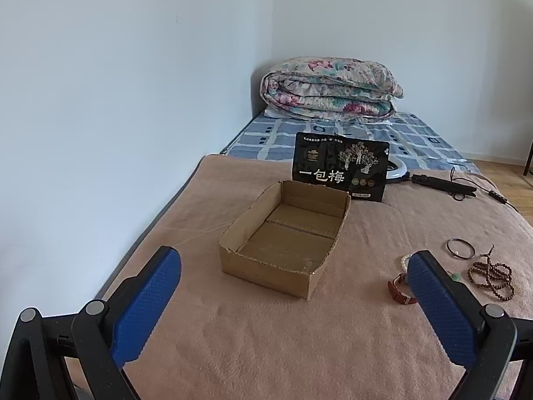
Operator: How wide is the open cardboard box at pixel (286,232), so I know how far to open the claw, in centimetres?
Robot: 18.1 cm
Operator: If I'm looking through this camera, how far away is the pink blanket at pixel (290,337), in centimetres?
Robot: 33.2 cm
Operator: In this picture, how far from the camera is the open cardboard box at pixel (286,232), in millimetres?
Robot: 540 mm
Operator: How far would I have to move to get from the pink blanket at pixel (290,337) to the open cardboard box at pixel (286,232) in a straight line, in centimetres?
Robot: 23.5 cm
